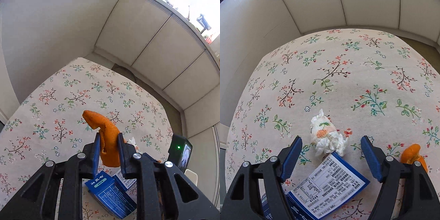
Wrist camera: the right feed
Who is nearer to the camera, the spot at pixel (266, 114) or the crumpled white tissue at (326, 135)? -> It looks like the crumpled white tissue at (326, 135) is nearer.
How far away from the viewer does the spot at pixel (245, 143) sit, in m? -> Estimated at 0.172 m.
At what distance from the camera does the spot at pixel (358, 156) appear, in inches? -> I'd estimate 4.6 in.
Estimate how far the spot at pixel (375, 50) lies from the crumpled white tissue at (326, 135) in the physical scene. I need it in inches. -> I get 7.3 in.
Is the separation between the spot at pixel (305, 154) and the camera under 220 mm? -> Yes.
